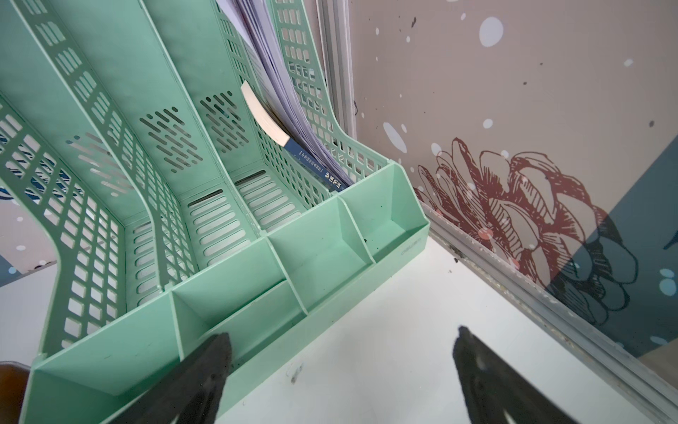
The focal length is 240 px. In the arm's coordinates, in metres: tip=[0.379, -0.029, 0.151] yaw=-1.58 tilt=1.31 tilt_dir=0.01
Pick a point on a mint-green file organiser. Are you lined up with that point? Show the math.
Mint-green file organiser: pixel (220, 228)
Going straight down, the gripper lands at: (355, 422)
Error right in the image ≈ -0.191 m
Error up in the image ≈ 0.209 m
Image right, in the arm's axes = (cos(yaw), sin(yaw)) = (cos(-1.58), sin(-1.58)) = (-0.009, -1.000)
Image up, in the arm's axes = (-sin(yaw), cos(yaw)) = (1.000, -0.009)
Move = error right * image right + error up * image up = -0.191 * (-0.009, -1.000) + 0.209 * (1.000, -0.009) = (0.211, 0.189) m
Goal = tip + move = (0.379, -0.029) + (0.211, 0.189) = (0.590, 0.160) m
Distance to move = sqrt(0.211^2 + 0.189^2) = 0.283 m
Lined up (within 0.02 m)? 0.283 >= 0.02, so no
